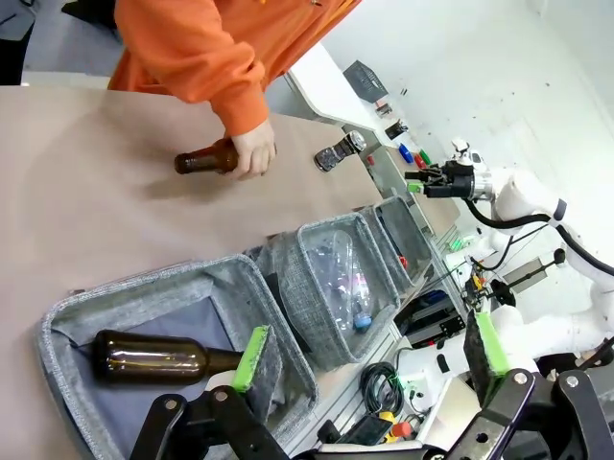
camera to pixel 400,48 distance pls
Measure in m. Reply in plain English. Maybe 3.0 m.
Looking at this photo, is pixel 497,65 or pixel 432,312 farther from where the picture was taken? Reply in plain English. Pixel 497,65 lies farther out.
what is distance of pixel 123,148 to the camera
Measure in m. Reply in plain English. I'd estimate 0.5 m.
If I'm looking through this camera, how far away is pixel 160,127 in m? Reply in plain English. Around 0.5 m.
